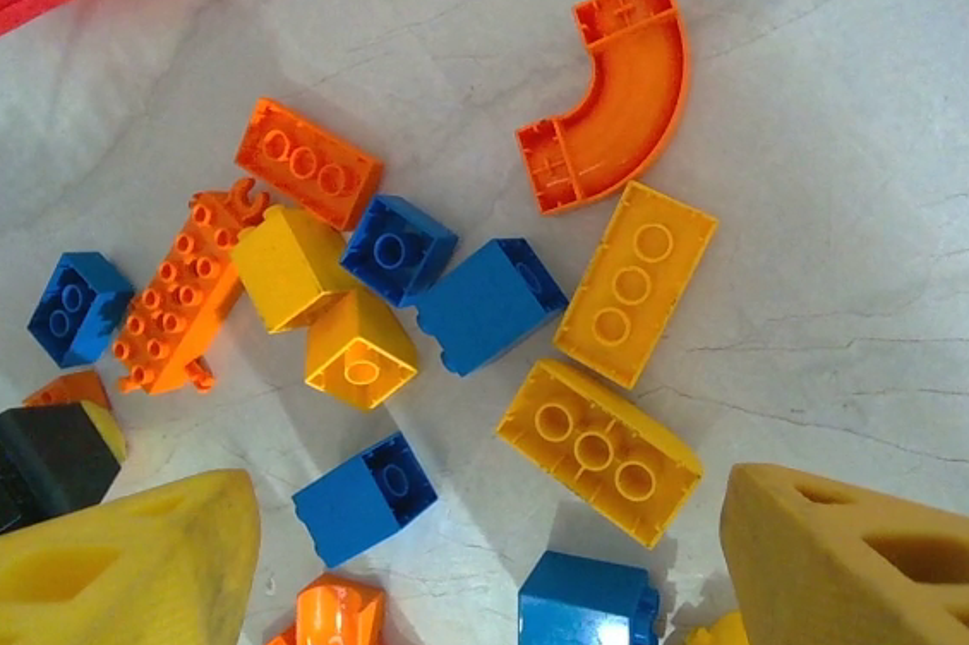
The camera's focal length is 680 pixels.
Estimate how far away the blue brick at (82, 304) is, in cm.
33.1
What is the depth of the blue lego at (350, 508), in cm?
26.0
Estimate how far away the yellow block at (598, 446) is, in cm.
21.9
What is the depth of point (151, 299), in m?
0.305
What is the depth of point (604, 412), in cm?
23.0
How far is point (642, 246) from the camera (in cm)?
22.8
